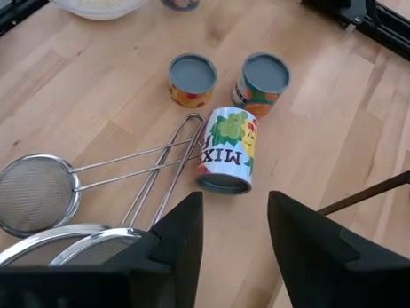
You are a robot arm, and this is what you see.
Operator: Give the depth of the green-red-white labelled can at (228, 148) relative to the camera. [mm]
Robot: 307 millimetres
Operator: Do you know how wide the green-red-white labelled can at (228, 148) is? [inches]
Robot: 2.3 inches
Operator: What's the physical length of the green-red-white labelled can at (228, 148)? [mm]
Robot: 103 millimetres
